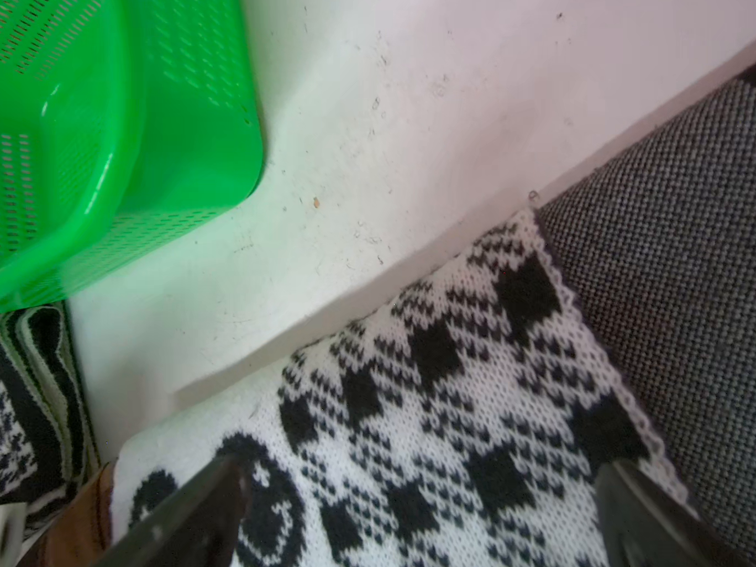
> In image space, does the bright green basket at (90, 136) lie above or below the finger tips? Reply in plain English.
In the picture, the bright green basket at (90, 136) is above the finger tips.
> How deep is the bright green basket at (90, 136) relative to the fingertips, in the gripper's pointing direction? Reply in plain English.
For the fingertips to be even with the bright green basket at (90, 136), the arm must advance 0.296 metres.
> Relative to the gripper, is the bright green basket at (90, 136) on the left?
Yep.
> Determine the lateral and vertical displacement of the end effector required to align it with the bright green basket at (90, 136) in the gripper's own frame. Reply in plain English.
The alignment correction needed for the bright green basket at (90, 136) in the end effector's frame is 0.322 metres to the left and 0.038 metres up.
